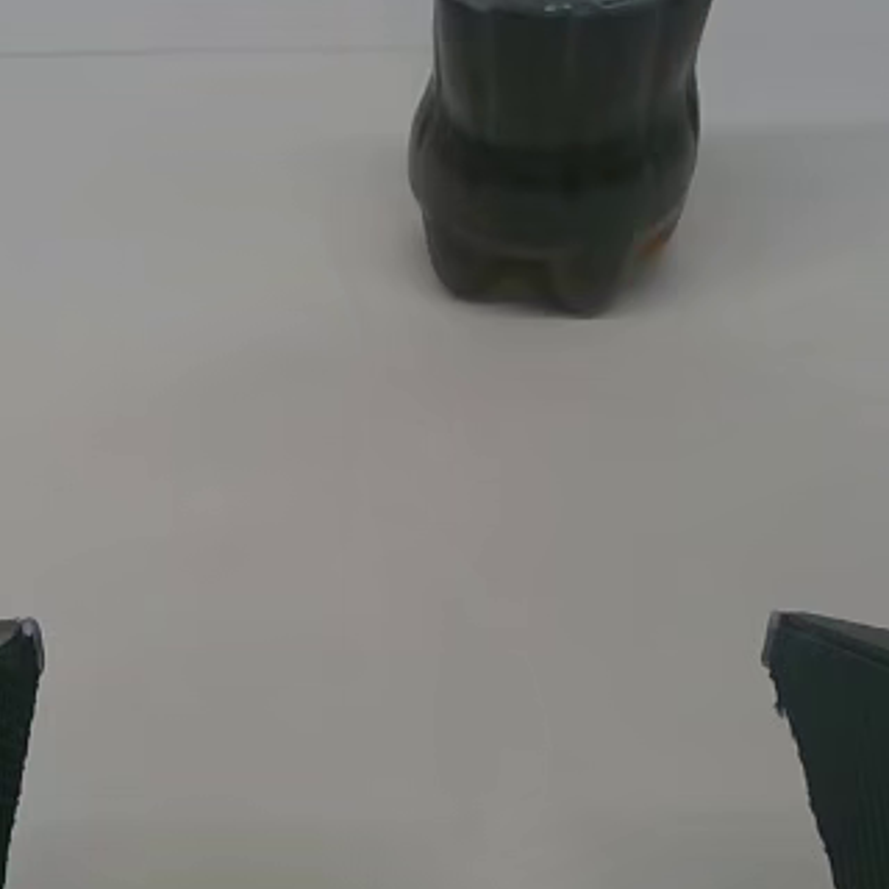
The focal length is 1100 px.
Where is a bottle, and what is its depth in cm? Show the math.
Pixel: (554, 145)
Endpoints: (434, 68), (699, 104)
Size in pixels = √((699 - 434)² + (104 - 68)²) = 267 px
Actual size ≈ 5.3 cm
Depth = focal length · actual size / size in pixels = 1100 · 5.3 / 267 = 21.8 cm
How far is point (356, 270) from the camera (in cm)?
23.6
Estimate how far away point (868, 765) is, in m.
0.086
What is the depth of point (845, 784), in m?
0.089
